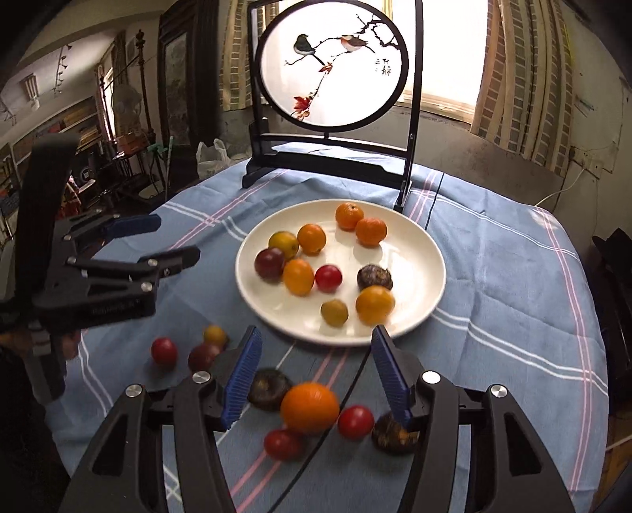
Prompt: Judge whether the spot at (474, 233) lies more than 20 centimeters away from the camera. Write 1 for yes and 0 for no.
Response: 1

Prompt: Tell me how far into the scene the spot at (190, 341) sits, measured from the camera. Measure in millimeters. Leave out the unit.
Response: 234

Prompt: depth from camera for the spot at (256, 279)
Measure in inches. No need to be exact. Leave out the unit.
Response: 11

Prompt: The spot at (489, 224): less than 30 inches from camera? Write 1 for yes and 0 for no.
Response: 1

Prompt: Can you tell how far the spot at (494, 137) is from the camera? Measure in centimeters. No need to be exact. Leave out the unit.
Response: 62

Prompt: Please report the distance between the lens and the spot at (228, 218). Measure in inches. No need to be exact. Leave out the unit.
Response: 15

